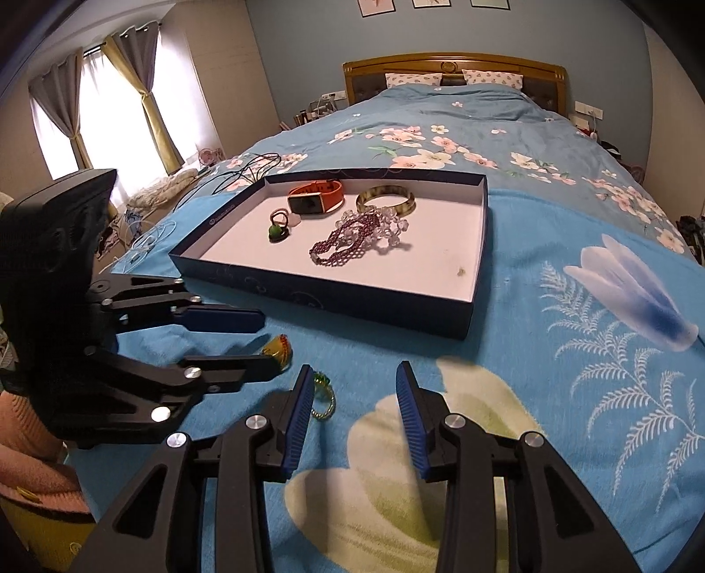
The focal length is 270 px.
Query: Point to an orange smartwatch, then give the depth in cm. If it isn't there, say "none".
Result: (315,196), 26.9 cm
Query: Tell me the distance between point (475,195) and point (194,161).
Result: roughly 282.1 cm
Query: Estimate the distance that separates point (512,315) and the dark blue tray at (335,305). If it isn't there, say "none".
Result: roughly 11.6 cm
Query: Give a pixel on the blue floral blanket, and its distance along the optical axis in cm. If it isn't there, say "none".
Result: (572,352), 12.4 cm
